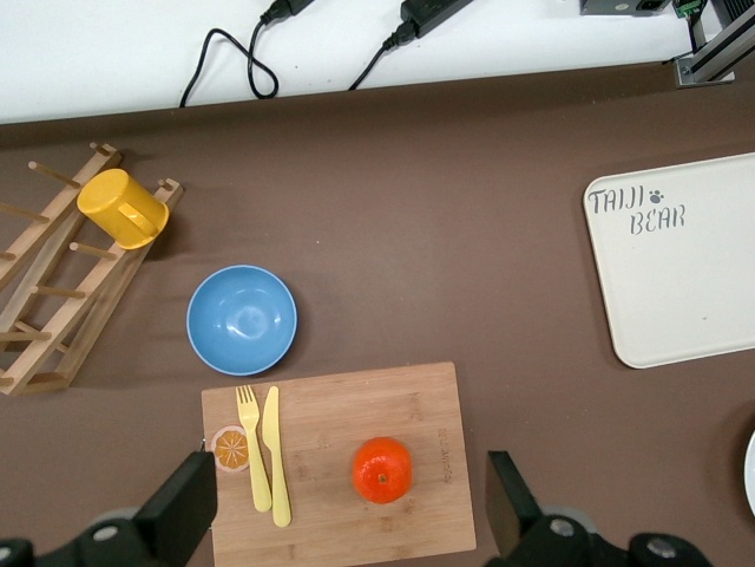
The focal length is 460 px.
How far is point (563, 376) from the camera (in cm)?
61.1
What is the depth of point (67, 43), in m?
0.622
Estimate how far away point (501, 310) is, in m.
0.619
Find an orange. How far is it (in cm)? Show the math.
Pixel: (381, 469)
Edges: (381, 437), (381, 503)
Size in the image = 503 − 437 = 66 px
True size ≈ 7.3 cm
Depth = focal length × true size ÷ size in the image = 460 × 7.3 ÷ 66 = 50.9 cm
